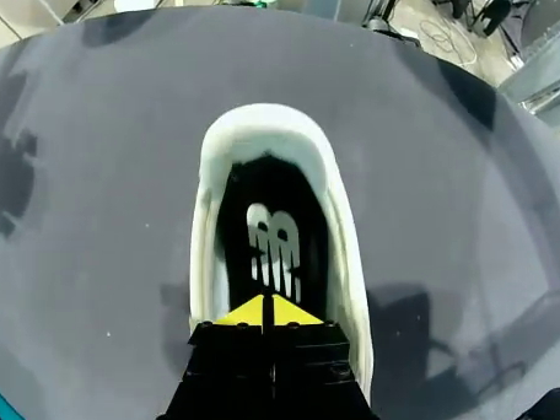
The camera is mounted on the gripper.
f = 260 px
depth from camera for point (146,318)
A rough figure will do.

Roughly 7 inches.

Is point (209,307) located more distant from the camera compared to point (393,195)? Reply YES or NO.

NO.

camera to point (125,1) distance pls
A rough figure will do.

Roughly 38 inches.

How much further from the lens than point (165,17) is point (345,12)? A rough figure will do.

Roughly 10 inches.

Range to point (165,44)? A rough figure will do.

Roughly 9 inches.

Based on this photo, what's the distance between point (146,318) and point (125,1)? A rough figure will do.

Roughly 69 inches.

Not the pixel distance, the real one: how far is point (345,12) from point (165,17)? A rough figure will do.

Roughly 18 inches.

